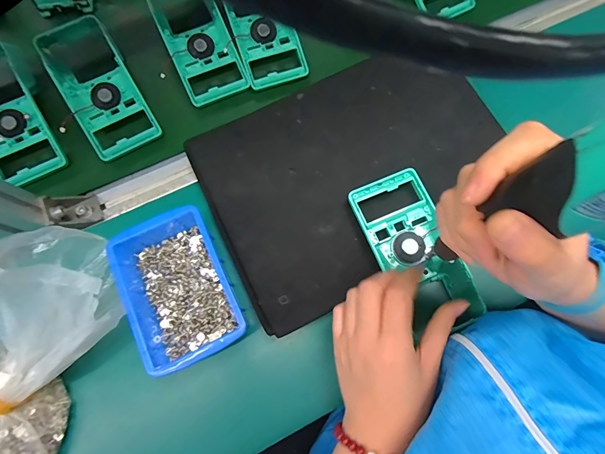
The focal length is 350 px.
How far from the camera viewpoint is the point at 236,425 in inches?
15.31

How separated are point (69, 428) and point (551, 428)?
429 millimetres

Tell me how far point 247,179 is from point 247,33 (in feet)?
0.708

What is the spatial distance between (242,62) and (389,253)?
312 millimetres

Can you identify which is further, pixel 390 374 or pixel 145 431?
pixel 145 431

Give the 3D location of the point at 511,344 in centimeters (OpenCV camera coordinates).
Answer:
(16.0, 9.0, 25.6)

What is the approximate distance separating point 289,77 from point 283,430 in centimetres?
42.9

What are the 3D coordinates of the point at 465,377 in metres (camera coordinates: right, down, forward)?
(0.116, 0.107, 0.242)

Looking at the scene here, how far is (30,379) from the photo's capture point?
0.325 metres

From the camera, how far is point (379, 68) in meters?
0.425

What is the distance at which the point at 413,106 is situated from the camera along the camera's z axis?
414 millimetres

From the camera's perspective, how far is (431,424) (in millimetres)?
225

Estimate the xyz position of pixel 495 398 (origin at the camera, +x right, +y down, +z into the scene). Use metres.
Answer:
(0.131, 0.116, 0.229)

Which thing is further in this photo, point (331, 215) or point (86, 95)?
point (86, 95)

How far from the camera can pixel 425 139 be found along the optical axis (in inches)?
16.02

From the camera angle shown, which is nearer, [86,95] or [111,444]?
[111,444]

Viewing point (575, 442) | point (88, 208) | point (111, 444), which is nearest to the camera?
point (575, 442)

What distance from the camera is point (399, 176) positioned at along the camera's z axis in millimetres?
375

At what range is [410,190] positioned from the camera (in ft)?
1.219

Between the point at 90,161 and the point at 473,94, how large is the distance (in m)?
0.484

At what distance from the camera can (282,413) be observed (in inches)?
15.73

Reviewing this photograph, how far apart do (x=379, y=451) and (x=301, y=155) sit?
299 millimetres

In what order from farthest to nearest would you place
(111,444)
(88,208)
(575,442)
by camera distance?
(88,208) → (111,444) → (575,442)
